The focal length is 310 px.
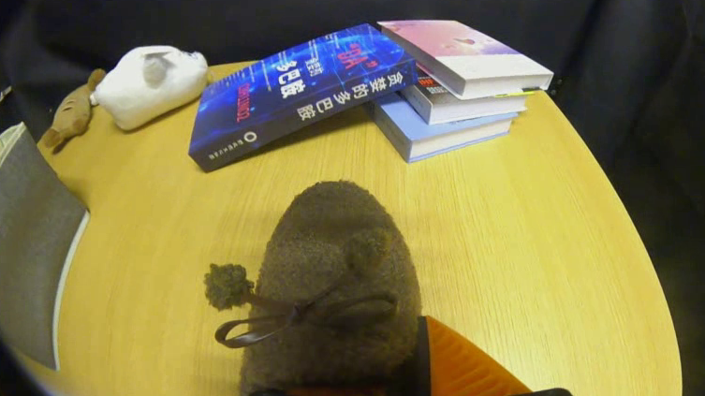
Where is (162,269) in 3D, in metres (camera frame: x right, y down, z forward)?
(-0.189, 0.076, 0.251)

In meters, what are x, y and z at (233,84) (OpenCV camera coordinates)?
(-0.169, -0.173, 0.373)

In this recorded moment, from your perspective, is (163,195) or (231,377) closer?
(231,377)

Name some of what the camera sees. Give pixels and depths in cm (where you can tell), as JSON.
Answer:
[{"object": "white plush toy", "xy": [151, 85]}, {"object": "wooden table", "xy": [536, 244], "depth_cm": 25.3}, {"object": "blue book", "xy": [293, 93], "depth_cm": 31.1}, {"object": "brown fuzzy shoe", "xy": [335, 272]}, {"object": "grey storage box", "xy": [26, 254]}]

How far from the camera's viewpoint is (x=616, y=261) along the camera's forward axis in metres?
0.226

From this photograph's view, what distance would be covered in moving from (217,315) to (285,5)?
0.617m

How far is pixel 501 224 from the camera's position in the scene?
27.2 centimetres

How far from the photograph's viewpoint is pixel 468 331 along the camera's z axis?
204mm

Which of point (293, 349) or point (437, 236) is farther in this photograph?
point (437, 236)

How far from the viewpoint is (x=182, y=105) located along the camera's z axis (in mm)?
440

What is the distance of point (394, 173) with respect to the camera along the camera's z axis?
1.062 ft

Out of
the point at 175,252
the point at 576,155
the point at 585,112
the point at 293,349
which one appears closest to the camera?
the point at 293,349

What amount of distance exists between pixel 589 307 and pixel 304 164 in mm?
335

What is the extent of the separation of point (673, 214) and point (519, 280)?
23.83 inches

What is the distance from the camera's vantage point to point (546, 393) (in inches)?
2.19

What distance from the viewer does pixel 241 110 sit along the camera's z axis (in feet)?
1.052

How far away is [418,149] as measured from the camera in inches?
12.74

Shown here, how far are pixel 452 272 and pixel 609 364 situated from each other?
0.605 feet
